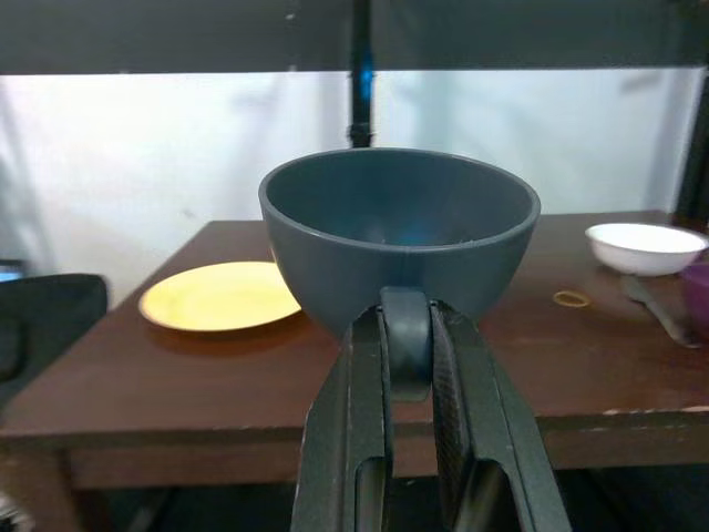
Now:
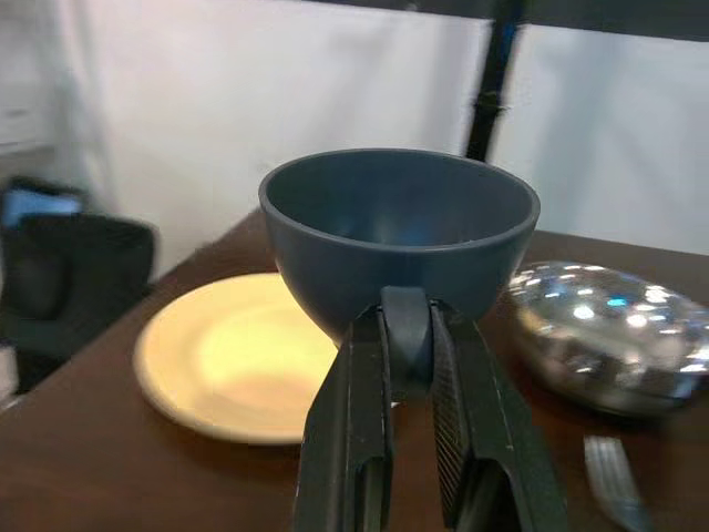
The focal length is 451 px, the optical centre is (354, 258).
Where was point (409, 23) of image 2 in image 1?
[293, 80]
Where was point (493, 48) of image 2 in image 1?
[355, 91]
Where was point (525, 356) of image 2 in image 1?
hidden
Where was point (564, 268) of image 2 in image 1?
hidden
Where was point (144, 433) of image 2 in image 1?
[146, 354]
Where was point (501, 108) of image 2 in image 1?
[371, 134]
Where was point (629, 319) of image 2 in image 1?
hidden
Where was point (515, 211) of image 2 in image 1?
on the gripper
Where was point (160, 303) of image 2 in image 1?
[134, 298]
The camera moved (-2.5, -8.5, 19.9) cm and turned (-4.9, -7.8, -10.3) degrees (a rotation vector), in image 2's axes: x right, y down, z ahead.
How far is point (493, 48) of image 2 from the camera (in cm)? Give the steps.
In image 1: (355, 91)
Lens distortion: small
With the camera's turn undone = (355, 91) rotated by (4.9, 7.8, 10.3) degrees = (453, 52)
Shift in x = 453 - 493 = -40 px
Pixels from centre = 453 - 354 = 99 px
Depth = (focal length * move right - pixels from centre * move ahead) / shift = (451 * (-2.5) - 99 * 19.9) / (-40) = (-1127.5 - 1970.1) / (-40) = -3097.6 / (-40) = 77.4 cm
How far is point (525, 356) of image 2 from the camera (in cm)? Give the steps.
In image 1: hidden, so can't triangulate
Depth: about 35.2 cm
